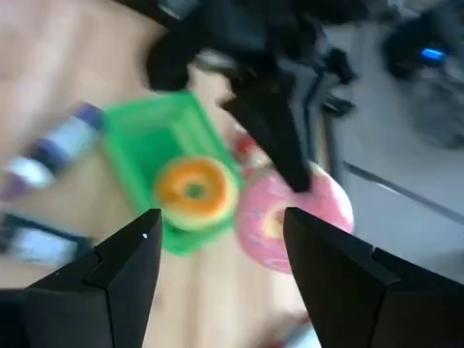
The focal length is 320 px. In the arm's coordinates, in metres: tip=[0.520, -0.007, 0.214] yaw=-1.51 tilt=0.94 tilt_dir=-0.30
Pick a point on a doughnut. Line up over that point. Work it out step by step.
Doughnut: pixel (196, 188)
Where the gripper would land: (104, 295)
Offset right in the picture: about 0.073 m
Offset up in the picture: about 0.106 m
Picture right, in the arm's axes = (cos(yaw), sin(yaw)) = (cos(-1.51), sin(-1.51)) = (0.061, -0.998)
Picture up, in the arm's axes = (-sin(yaw), cos(yaw)) = (0.998, 0.061)
Move = offset right * picture right + offset up * picture up = 0.073 * (0.061, -0.998) + 0.106 * (0.998, 0.061) = (0.110, -0.066) m
Target = tip + move = (0.520, -0.007) + (0.110, -0.066) = (0.630, -0.073) m
Length of the move = sqrt(0.110^2 + (-0.066)^2) = 0.128 m
Lined up already (within 0.02 m)? 0.128 >= 0.02, so no
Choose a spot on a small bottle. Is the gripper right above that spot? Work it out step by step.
Small bottle: pixel (33, 169)
Where the gripper would land: (104, 295)
Offset right in the picture: about -0.082 m
Offset up in the picture: about 0.091 m
Picture right, in the arm's axes = (cos(yaw), sin(yaw)) = (cos(-1.51), sin(-1.51)) = (0.061, -0.998)
Picture up, in the arm's axes = (-sin(yaw), cos(yaw)) = (0.998, 0.061)
Move = offset right * picture right + offset up * picture up = -0.082 * (0.061, -0.998) + 0.091 * (0.998, 0.061) = (0.086, 0.087) m
Target = tip + move = (0.520, -0.007) + (0.086, 0.087) = (0.606, 0.080) m
Length of the move = sqrt(0.086^2 + 0.087^2) = 0.122 m
Lined up (within 0.02 m)? 0.122 >= 0.02, so no
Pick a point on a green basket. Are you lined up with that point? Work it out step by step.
Green basket: pixel (159, 130)
Where the gripper would land: (104, 295)
Offset right in the picture: about 0.035 m
Offset up in the picture: about 0.186 m
Picture right, in the arm's axes = (cos(yaw), sin(yaw)) = (cos(-1.51), sin(-1.51)) = (0.061, -0.998)
Picture up, in the arm's axes = (-sin(yaw), cos(yaw)) = (0.998, 0.061)
Move = offset right * picture right + offset up * picture up = 0.035 * (0.061, -0.998) + 0.186 * (0.998, 0.061) = (0.188, -0.024) m
Target = tip + move = (0.520, -0.007) + (0.188, -0.024) = (0.708, -0.031) m
Length of the move = sqrt(0.188^2 + (-0.024)^2) = 0.190 m
Lined up (within 0.02 m)? 0.190 >= 0.02, so no
